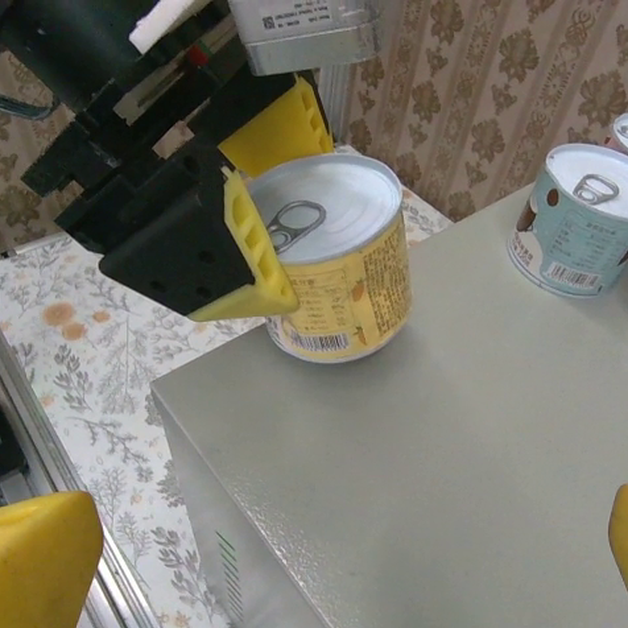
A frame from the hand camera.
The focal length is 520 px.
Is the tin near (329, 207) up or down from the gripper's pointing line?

up

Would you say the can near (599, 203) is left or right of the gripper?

right

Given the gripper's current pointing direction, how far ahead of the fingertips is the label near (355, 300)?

approx. 0.124 metres

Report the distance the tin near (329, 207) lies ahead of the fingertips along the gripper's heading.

approx. 0.145 metres

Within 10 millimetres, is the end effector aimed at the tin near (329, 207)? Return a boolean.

false

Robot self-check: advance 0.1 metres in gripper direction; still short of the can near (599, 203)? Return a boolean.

true

